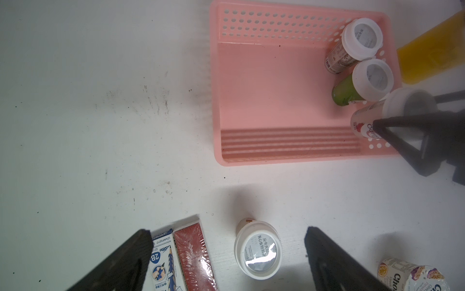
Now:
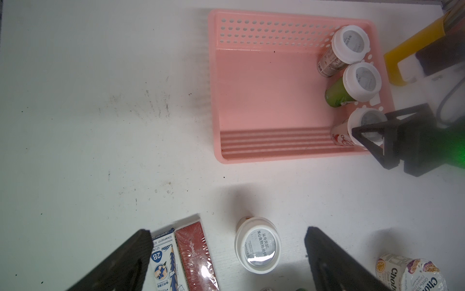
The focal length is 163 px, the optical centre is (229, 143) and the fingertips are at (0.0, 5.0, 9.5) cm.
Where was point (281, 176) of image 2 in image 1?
[284, 177]
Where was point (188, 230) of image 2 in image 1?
[187, 232]
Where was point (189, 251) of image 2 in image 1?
[187, 253]
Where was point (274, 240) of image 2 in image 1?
[275, 245]
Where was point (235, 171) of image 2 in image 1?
[235, 172]
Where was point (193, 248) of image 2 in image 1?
[191, 250]
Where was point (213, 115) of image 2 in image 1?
[214, 113]
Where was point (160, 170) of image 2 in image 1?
[159, 169]
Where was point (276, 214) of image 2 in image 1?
[277, 216]
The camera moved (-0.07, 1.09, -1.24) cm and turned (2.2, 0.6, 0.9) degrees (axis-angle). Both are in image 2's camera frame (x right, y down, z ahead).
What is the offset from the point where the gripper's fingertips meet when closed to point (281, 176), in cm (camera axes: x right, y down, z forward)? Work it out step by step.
Same point in image 1: (284, 177)
Lens distortion: small
Without the rotation = (284, 177) rotated by (-2.2, -0.6, -0.9) degrees = (283, 183)
Parallax in y = 183 - 176 = 7 px, too small to triangulate
Depth ~ 33.7 cm
Right of the camera ~ 10.8 cm
Down from the camera ~ 6.4 cm
Offset = (right, down, depth) - fingertips = (10.8, 6.4, 33.7) - (0.0, 5.0, 9.5) = (10.8, 1.4, 24.2) cm
Between the fingers? no
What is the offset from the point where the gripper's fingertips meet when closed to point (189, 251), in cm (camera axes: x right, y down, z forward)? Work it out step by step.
Same point in image 1: (187, 253)
Lens distortion: small
Without the rotation = (187, 253) rotated by (-2.2, -0.6, -0.9) degrees = (186, 263)
Parallax in y = 263 - 251 = 12 px
Pixels from centre = 263 - 143 = 120 px
Depth = (focal length * move down - pixels from centre * move ahead) / parallax = (163 * 1.09 - 120 * (-1.24)) / 12 = (177.67 - (-148.8)) / 12 = 326.47 / 12 = 27.2 cm
Right of the camera ~ -6.7 cm
Down from the camera ~ 16.9 cm
Offset = (right, down, depth) - fingertips = (-6.7, 16.9, 27.2) - (0.0, 5.0, 9.5) = (-6.7, 11.9, 17.7) cm
Between the fingers? no
